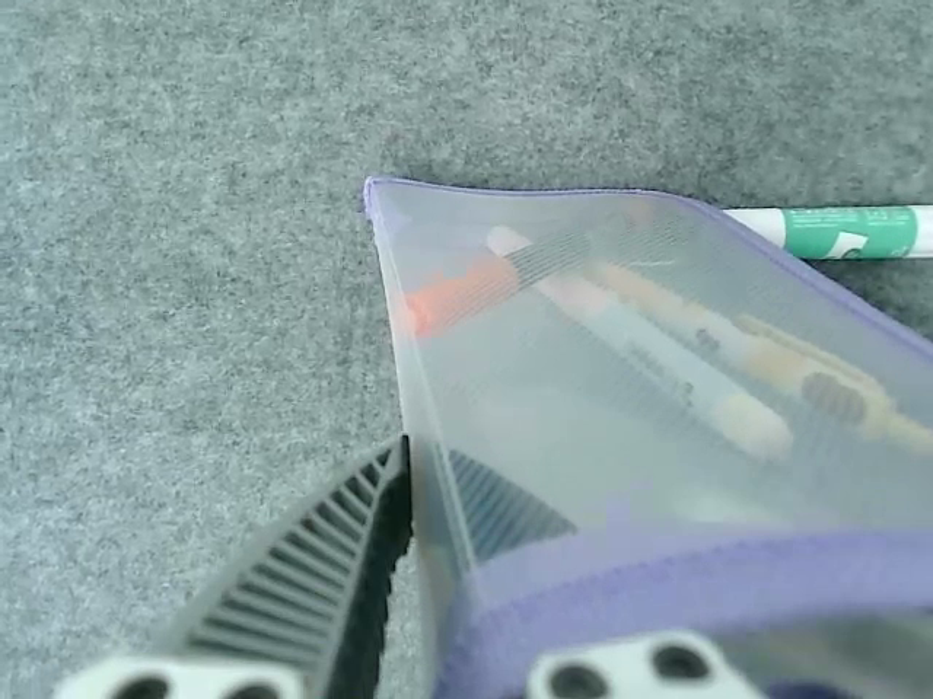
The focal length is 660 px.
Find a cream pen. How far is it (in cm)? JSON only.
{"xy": [656, 357], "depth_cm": 19.5}
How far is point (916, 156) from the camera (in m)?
0.26
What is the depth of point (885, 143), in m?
0.26
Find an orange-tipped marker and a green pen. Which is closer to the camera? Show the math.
Orange-tipped marker: at (459, 291), depth ≈ 21.1 cm
Green pen: at (838, 232), depth ≈ 24.5 cm
Comparison: 21.1 < 24.5
Answer: orange-tipped marker
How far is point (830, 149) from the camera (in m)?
0.27
